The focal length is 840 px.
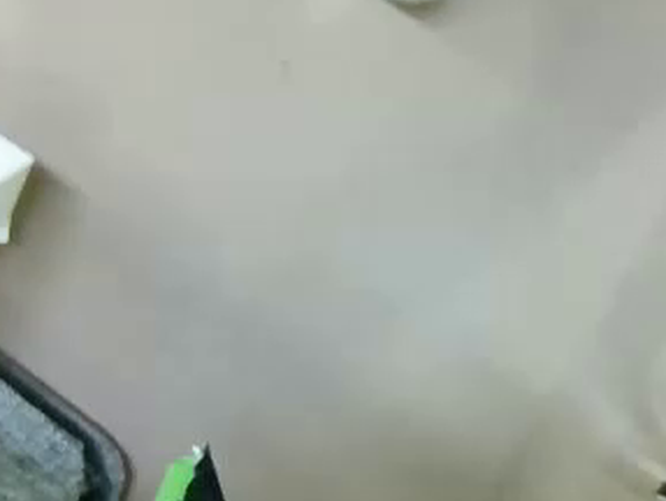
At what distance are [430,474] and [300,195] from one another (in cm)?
9.3

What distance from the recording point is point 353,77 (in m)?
0.262

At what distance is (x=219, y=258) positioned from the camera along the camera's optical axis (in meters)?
0.254

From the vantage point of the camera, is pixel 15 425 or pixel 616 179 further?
pixel 616 179

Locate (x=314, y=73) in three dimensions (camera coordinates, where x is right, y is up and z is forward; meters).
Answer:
(-0.006, 0.055, 0.262)

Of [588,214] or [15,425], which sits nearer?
[15,425]

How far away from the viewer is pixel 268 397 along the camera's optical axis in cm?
25.0

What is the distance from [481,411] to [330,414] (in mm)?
46

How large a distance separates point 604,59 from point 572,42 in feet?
0.040

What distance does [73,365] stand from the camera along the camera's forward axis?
0.250 metres

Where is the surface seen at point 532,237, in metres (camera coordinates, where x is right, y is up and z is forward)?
(0.061, 0.004, 0.257)

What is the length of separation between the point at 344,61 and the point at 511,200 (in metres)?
0.068

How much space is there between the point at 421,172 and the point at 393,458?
0.286 ft

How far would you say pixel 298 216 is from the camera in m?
0.256

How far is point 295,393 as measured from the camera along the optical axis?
250 mm

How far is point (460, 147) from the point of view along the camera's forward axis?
260 millimetres

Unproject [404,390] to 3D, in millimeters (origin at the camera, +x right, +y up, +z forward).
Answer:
(21, -42, 251)

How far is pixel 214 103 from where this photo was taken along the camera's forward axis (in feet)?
0.852

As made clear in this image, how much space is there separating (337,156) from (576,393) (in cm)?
10.4

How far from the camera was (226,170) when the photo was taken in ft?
0.845
